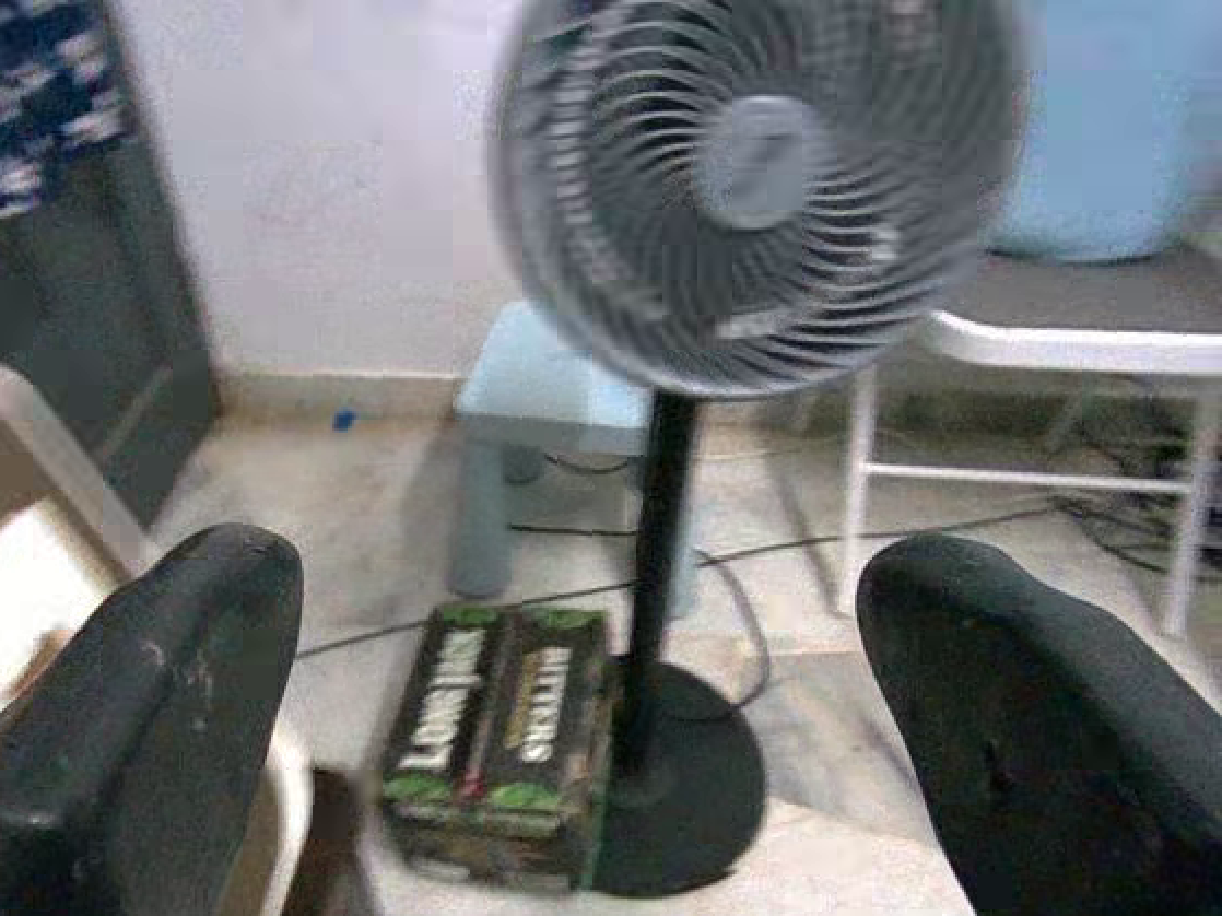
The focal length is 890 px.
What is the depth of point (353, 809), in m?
0.445
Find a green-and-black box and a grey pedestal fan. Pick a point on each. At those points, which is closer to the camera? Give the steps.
Green-and-black box: at (499, 735), depth ~ 78.9 cm
Grey pedestal fan: at (761, 186), depth ~ 43.5 cm
Depths: 43.5 < 78.9
Closer to the camera: grey pedestal fan
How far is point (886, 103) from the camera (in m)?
0.423
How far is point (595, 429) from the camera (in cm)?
94.8
